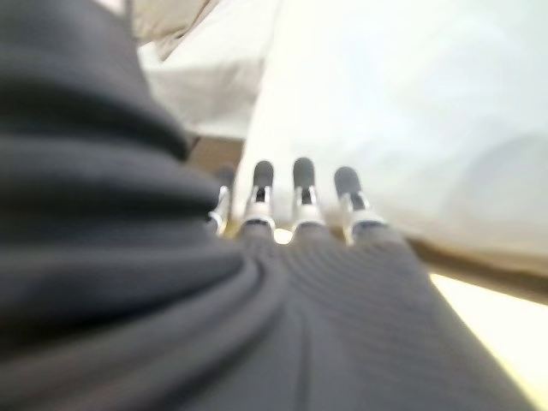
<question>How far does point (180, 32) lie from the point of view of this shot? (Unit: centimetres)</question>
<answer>42.8 cm.</answer>
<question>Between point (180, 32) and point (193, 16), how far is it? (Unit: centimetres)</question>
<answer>3.2 cm.</answer>
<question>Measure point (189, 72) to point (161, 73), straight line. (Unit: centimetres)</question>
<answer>5.2 cm.</answer>
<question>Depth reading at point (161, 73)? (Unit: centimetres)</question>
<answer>41.9 cm.</answer>
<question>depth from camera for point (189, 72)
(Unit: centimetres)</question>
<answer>40.0 cm.</answer>
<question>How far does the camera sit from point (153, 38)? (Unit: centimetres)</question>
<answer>44.9 cm.</answer>
